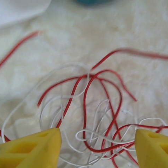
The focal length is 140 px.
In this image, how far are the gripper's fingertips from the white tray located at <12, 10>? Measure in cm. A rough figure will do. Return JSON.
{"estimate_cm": 14}
